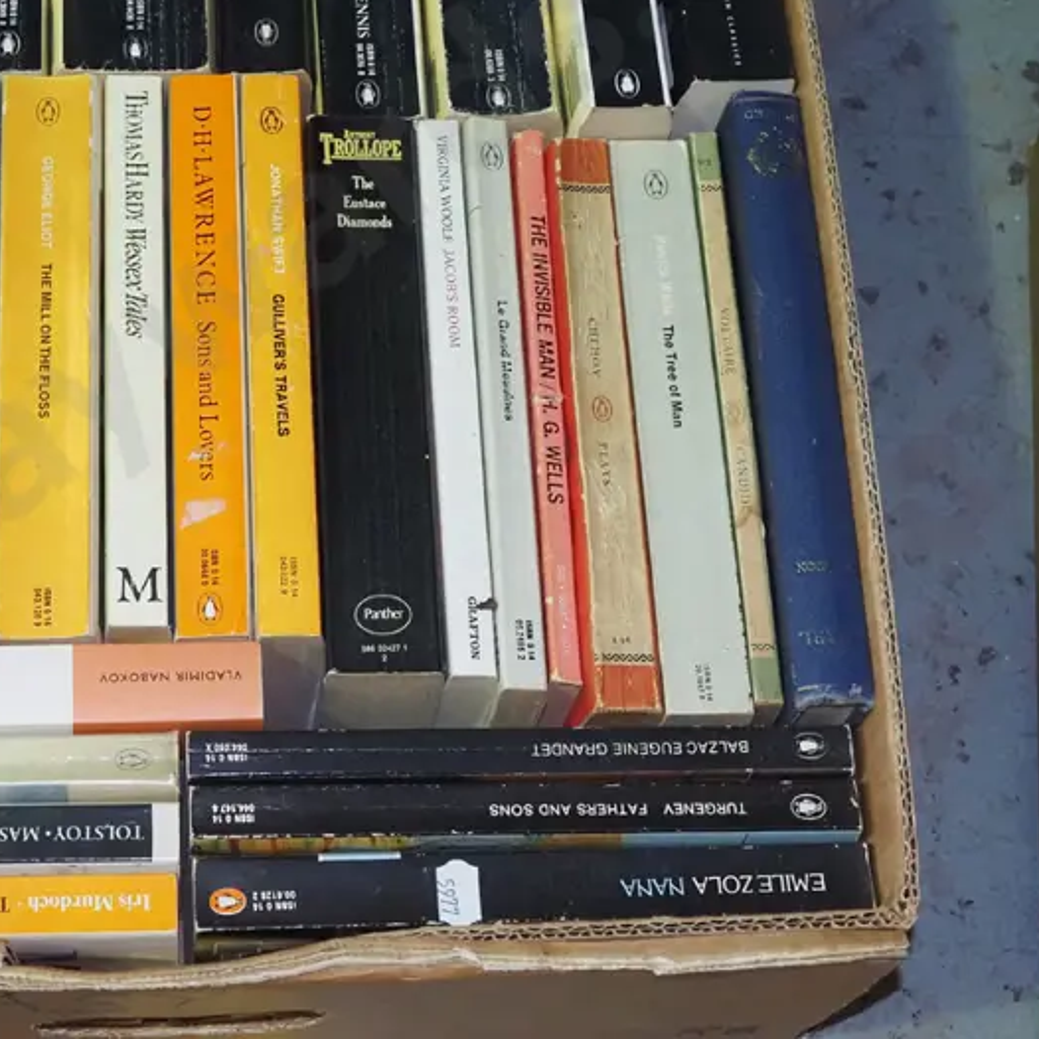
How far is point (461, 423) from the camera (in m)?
0.828
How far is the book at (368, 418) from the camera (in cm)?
83.5
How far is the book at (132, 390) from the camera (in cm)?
83.6
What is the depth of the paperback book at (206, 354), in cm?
83.6
